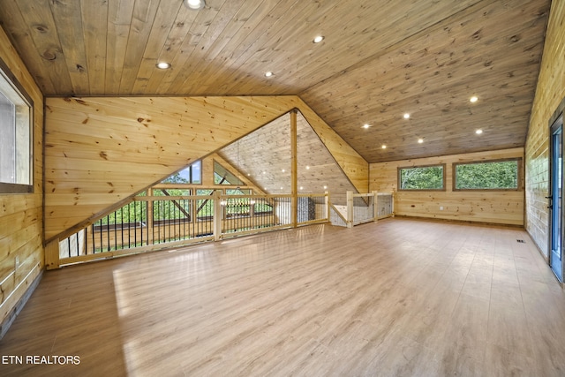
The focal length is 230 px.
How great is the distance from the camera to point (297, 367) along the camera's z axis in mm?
1345

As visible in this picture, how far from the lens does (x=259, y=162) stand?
32.2 ft

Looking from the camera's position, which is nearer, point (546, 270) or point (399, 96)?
point (546, 270)

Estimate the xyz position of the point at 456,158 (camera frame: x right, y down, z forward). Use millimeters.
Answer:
(5544, -954, 7184)

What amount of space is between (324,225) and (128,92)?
5.23 m

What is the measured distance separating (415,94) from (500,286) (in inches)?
161

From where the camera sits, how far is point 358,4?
8.34 feet

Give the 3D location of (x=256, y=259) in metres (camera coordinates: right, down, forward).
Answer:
(-0.39, 1.07, 3.42)

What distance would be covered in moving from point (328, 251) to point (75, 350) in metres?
3.21

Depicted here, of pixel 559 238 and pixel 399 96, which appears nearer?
pixel 559 238

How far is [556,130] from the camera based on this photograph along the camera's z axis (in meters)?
2.90

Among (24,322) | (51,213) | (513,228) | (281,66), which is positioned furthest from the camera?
(513,228)

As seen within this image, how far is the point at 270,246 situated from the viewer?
4094mm

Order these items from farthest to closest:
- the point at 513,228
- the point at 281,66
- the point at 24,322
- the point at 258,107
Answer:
the point at 513,228 → the point at 258,107 → the point at 281,66 → the point at 24,322

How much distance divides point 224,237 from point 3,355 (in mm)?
3236

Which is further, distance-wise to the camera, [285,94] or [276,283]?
[285,94]

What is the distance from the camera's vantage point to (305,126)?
6.86 m

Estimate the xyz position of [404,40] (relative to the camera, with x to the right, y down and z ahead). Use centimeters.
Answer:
(194, -235, 358)

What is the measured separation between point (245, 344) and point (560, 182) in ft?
12.9

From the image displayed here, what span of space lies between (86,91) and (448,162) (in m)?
9.11

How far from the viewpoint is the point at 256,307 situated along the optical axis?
203 centimetres

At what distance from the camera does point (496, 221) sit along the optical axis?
6.48 m

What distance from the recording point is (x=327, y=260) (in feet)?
11.0
